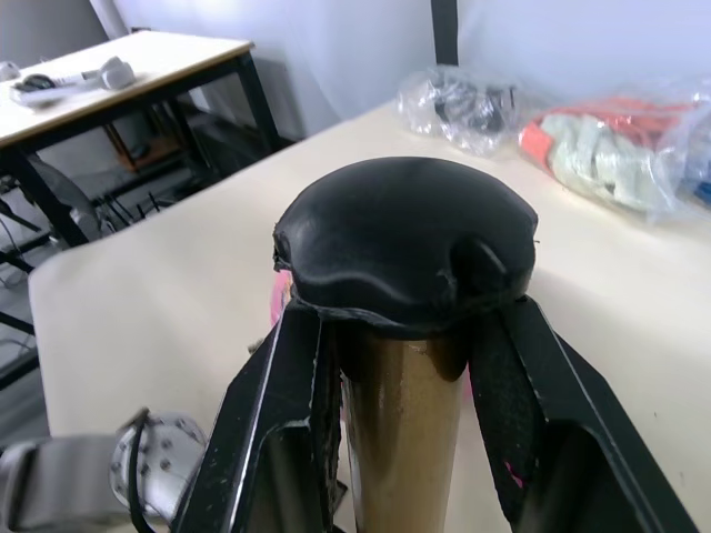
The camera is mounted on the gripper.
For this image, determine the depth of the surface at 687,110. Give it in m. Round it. 0.50 m
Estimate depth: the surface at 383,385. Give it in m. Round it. 0.08 m
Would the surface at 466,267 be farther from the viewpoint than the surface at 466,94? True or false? false
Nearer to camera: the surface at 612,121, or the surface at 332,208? the surface at 332,208
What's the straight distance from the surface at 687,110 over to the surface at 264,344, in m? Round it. 0.62 m
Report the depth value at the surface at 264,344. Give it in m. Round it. 0.07 m
